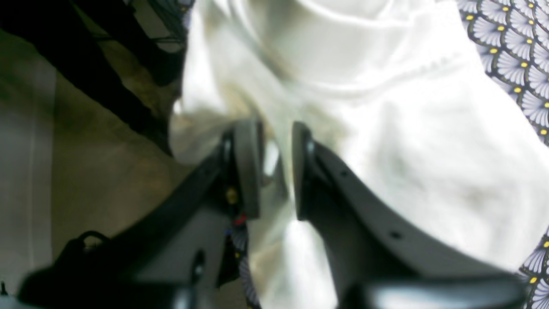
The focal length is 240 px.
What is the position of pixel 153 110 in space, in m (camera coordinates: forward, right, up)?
(1.098, -0.567, 0.206)

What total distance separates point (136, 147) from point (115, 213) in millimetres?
302

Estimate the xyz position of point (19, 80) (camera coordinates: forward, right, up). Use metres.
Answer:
(1.114, -1.234, 0.362)

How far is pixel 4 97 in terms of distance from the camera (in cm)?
103.4

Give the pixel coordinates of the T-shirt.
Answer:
(386,128)

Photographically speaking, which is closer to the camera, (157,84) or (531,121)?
(531,121)

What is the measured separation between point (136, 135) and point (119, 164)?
0.148m

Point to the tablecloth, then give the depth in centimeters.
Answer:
(514, 56), 18.6 centimeters

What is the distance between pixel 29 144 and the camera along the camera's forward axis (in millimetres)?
1081

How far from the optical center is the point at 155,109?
3.605 ft

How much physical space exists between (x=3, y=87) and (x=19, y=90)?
64mm

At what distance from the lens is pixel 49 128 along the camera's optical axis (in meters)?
1.185

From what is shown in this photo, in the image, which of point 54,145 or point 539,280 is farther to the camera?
point 54,145

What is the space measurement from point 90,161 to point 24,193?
0.275 m

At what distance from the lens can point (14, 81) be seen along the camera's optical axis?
108.8 cm

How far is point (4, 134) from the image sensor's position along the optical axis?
99.8 cm

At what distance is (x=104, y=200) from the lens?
1.049 metres

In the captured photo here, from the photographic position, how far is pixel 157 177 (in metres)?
1.031

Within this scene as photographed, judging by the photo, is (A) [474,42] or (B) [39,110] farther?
(B) [39,110]
